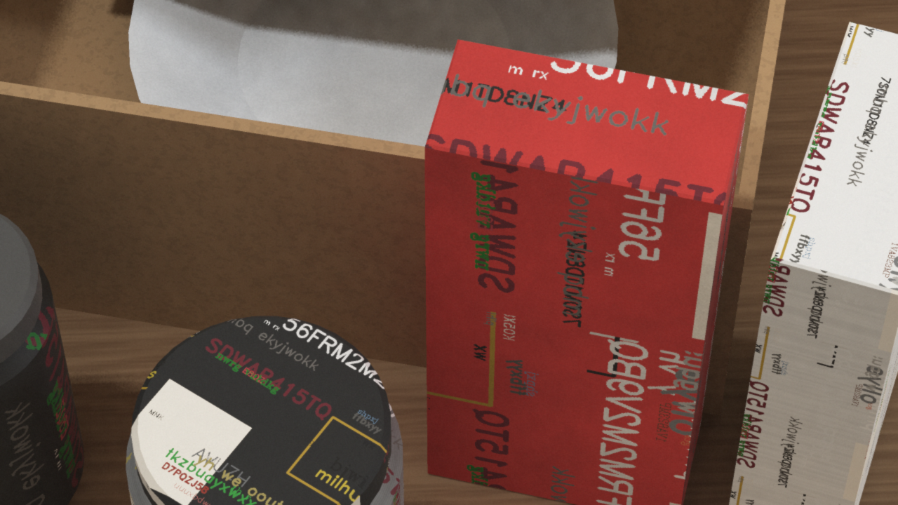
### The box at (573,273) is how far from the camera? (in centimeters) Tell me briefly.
Its depth is about 82.3 cm.

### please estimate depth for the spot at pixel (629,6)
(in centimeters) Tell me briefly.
The spot at pixel (629,6) sits about 105.1 cm away.

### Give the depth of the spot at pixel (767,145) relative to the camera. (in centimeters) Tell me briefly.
Close to 101.8 cm.

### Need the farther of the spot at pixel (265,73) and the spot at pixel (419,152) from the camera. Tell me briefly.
I'd go with the spot at pixel (265,73).

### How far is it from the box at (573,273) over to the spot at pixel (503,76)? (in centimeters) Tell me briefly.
6.4 cm or so.

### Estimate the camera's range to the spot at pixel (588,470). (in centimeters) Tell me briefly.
Roughly 91.3 cm.

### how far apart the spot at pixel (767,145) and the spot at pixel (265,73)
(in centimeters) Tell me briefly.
18.4 cm

